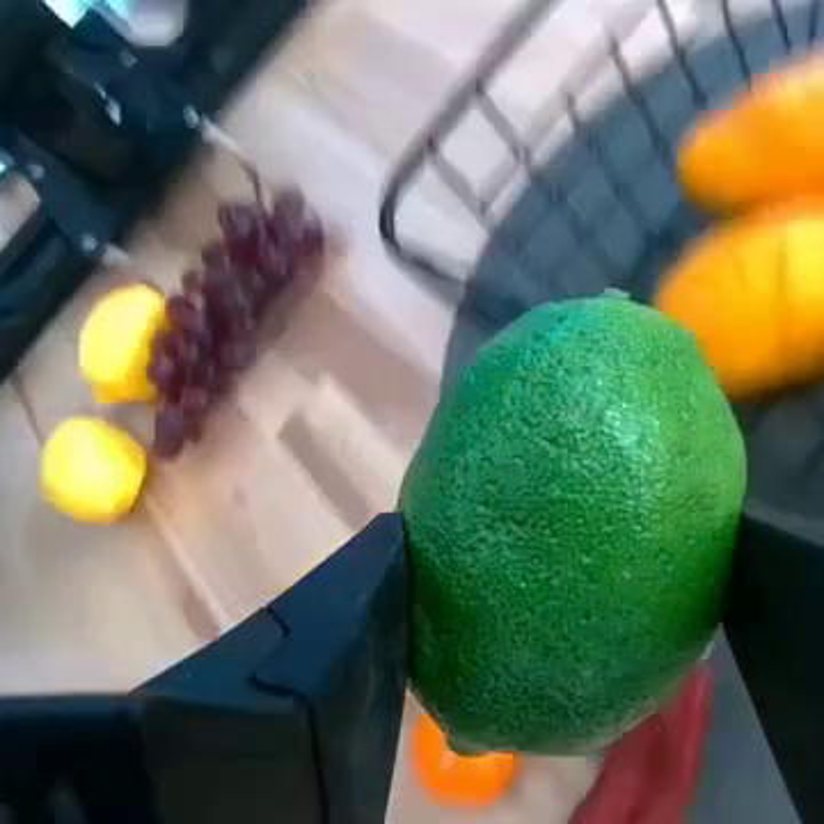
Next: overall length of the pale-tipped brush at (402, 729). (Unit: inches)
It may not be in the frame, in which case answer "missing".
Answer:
missing
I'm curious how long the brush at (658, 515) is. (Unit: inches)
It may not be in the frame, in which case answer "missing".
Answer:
missing
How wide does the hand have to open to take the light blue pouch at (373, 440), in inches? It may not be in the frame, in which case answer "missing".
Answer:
missing
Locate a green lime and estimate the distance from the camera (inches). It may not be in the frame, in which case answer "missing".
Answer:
(573, 525), 3.5 inches
